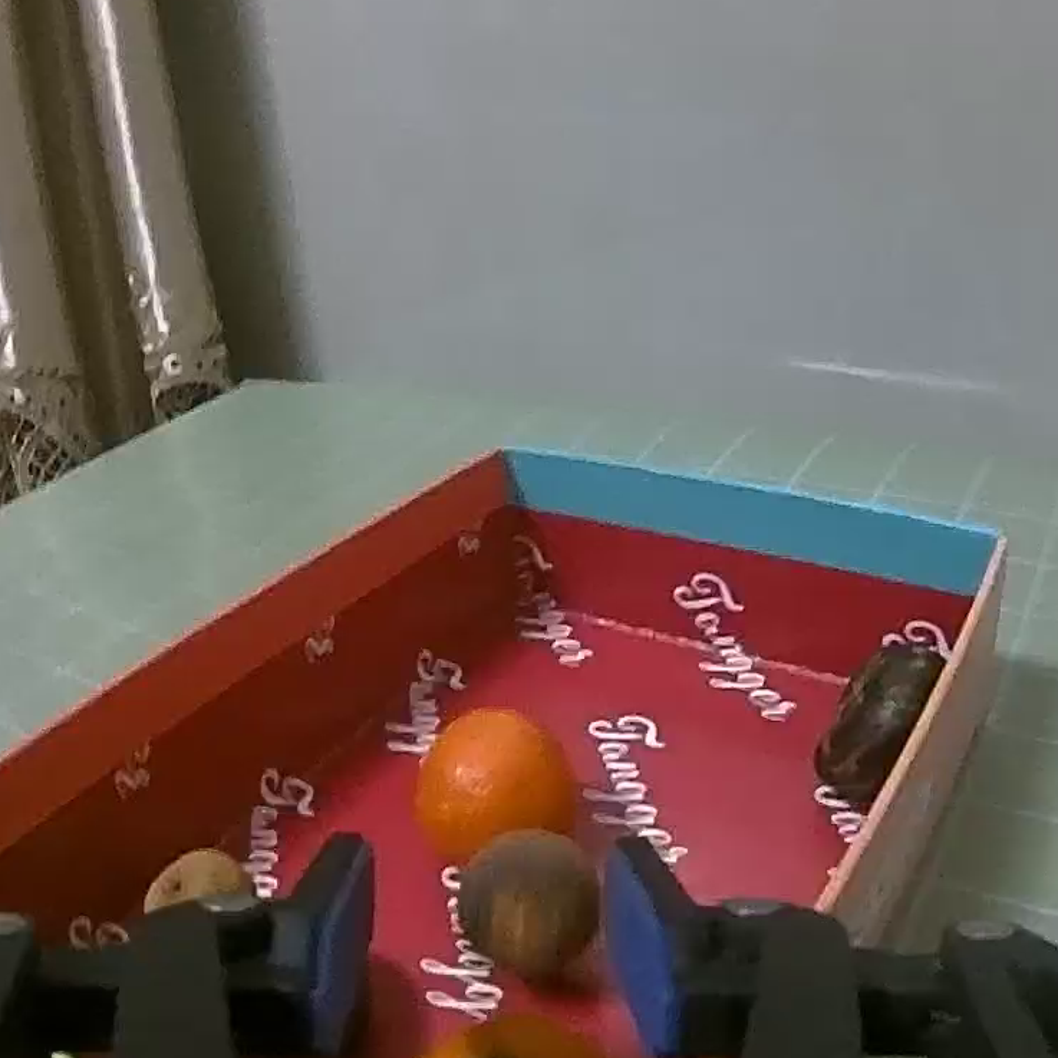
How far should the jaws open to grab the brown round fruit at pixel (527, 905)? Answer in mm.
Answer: It measures about 30 mm.
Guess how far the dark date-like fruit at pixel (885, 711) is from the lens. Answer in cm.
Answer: Depth: 24.1 cm.
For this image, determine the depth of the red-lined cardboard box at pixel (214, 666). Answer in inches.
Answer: 10.5 in.
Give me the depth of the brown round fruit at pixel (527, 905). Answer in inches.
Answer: Approximately 8.4 in.
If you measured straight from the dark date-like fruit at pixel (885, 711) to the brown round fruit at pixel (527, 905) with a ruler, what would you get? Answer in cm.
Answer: 9.7 cm or so.
